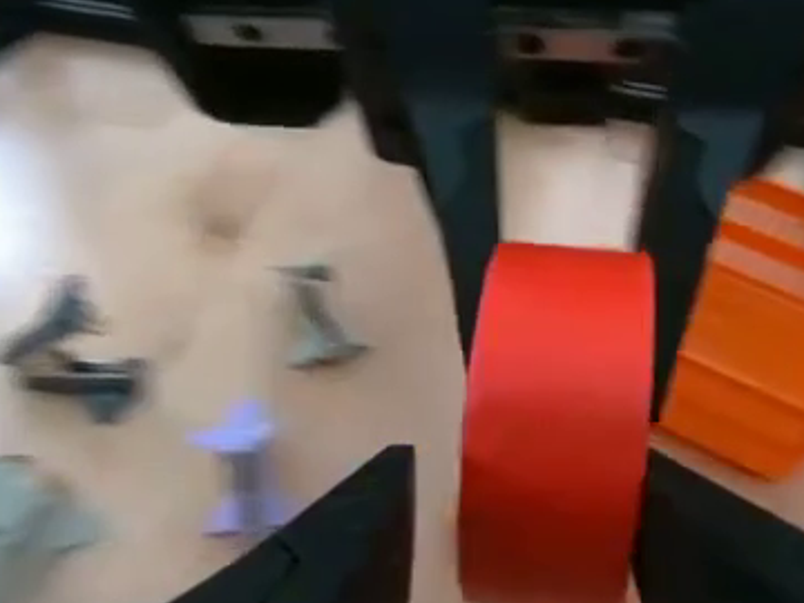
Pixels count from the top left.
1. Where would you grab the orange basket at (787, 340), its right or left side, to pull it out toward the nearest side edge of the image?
Right.
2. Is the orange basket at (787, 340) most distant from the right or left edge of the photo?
Left.
